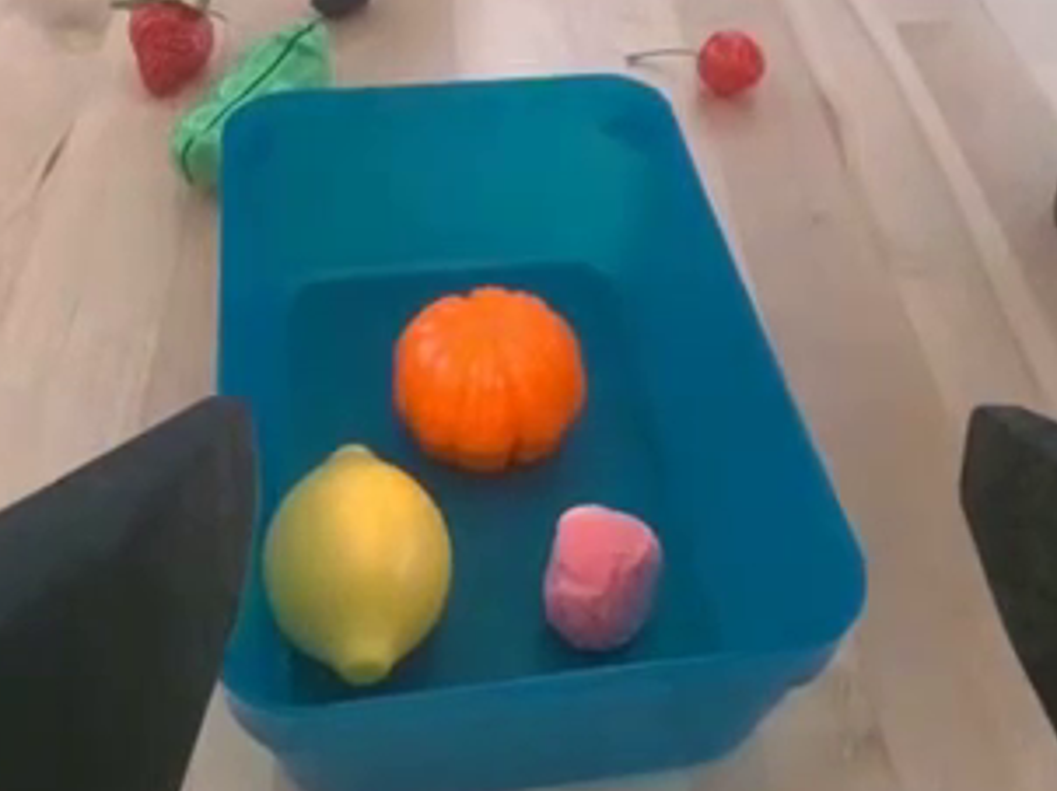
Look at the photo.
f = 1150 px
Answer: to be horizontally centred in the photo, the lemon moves right.
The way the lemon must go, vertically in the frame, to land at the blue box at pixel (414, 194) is up.
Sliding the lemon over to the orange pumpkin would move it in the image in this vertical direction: up.
